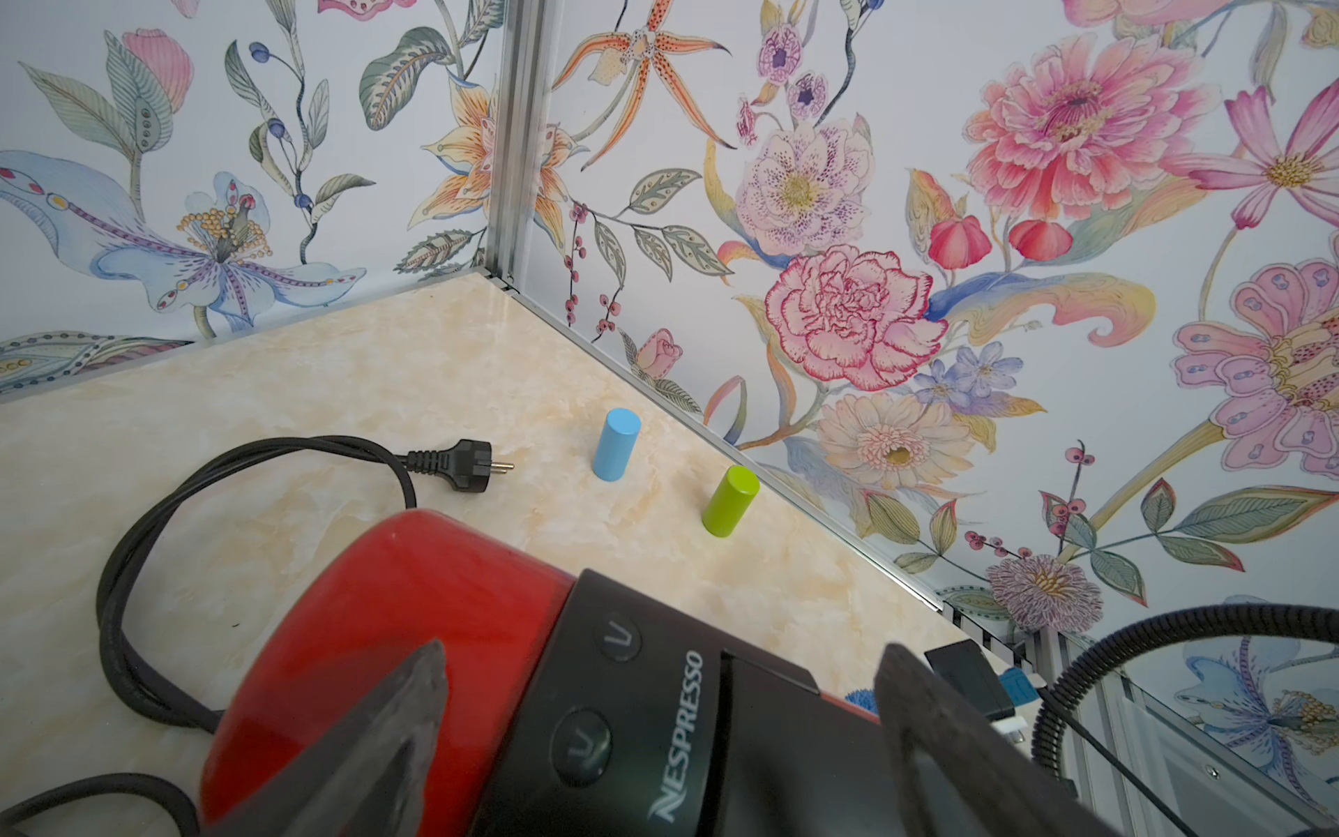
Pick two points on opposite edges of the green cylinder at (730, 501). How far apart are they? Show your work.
True size ≈ 6.3 cm
Edge pixels: (711, 533), (749, 470)
Apparent size = √((749 - 711)² + (533 - 470)²) = 74 px
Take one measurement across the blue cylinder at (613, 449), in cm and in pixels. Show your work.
True size ≈ 6.2 cm
Edge pixels: (604, 479), (627, 409)
Apparent size = √((627 - 604)² + (479 - 409)²) = 74 px
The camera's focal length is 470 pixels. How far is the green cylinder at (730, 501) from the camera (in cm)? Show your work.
Distance from the camera = focal length × true size / apparent size = 470 × 6.3 / 74 = 40.0 cm
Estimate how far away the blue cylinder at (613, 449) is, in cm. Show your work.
Distance from the camera = focal length × true size / apparent size = 470 × 6.2 / 74 = 39.4 cm
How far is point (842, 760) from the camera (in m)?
0.11
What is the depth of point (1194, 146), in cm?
29.8
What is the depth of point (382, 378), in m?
0.41
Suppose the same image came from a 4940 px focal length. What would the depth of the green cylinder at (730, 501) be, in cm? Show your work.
Distance from the camera = focal length × true size / apparent size = 4940 × 6.3 / 74 = 420.6 cm
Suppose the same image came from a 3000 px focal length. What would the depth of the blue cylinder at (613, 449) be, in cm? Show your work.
Distance from the camera = focal length × true size / apparent size = 3000 × 6.2 / 74 = 251.4 cm
